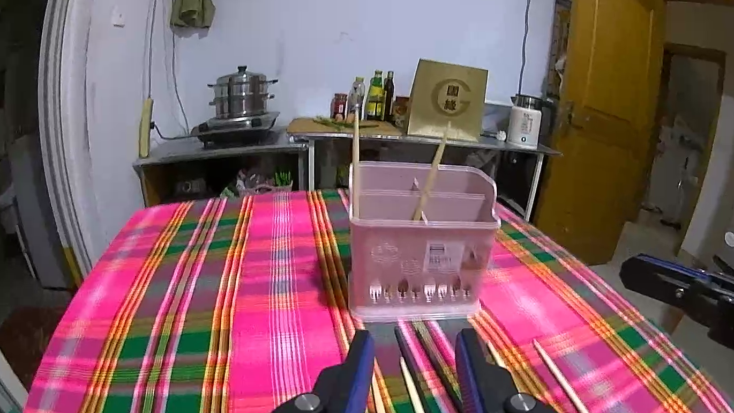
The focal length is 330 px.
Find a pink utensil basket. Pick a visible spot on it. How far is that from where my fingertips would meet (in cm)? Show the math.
Where the fingertips would meet: pixel (411, 340), depth ~ 13.1 cm
Pink utensil basket: pixel (424, 268), depth ~ 32.0 cm
Ahead = object depth - fingertip depth = 32.0 - 13.1 = 18.9 cm
Right of the fingertips ~ 1.2 cm
Down from the fingertips ~ -2.0 cm
Distance = sqrt(ahead**2 + right**2 + down**2) = sqrt(18.9**2 + 1.2**2 + (-2.0)**2) = 19.0 cm
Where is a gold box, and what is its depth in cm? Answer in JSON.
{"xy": [445, 91], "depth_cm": 114.2}
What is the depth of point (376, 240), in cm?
29.5
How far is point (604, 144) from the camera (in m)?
1.519
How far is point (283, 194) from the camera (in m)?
0.614
